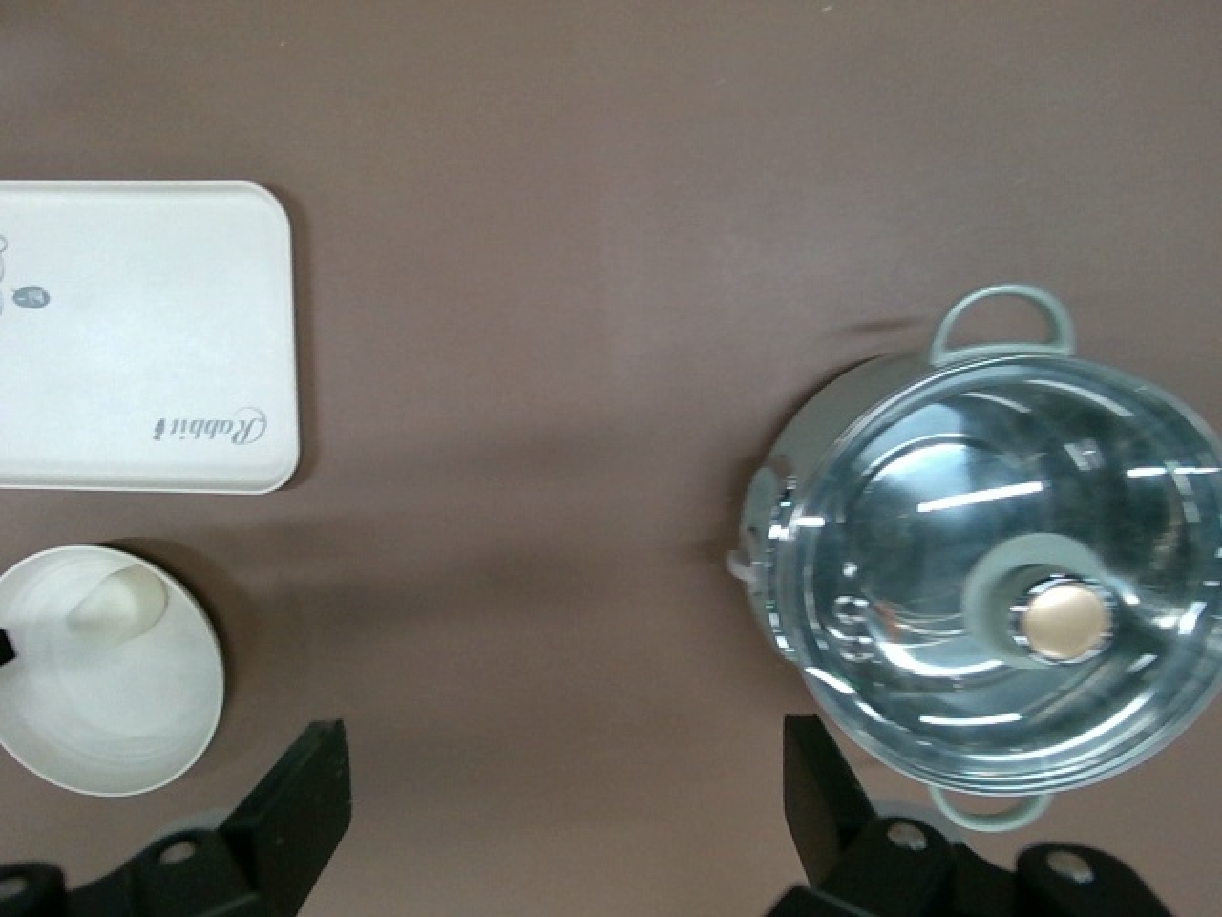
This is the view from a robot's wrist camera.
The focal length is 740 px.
The span of the brass-coloured knob @ (1066, 614) from edge to edge is 0.043 m.
In this image, the depth of the brass-coloured knob @ (1066, 614) is roughly 0.337 m.
